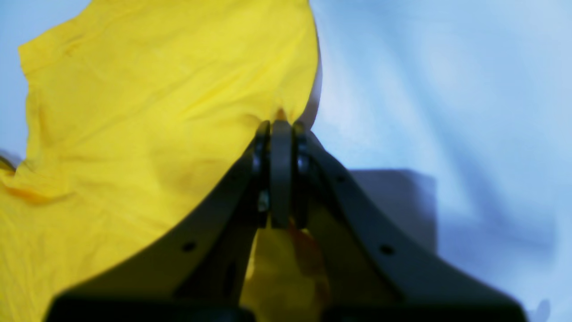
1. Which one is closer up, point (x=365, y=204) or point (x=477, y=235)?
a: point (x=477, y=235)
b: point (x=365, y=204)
b
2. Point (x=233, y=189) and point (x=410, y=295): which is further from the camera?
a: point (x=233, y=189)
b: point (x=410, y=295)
a
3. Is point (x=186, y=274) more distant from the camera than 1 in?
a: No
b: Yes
b
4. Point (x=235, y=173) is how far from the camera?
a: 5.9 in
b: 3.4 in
b
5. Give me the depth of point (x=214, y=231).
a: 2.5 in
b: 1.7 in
a
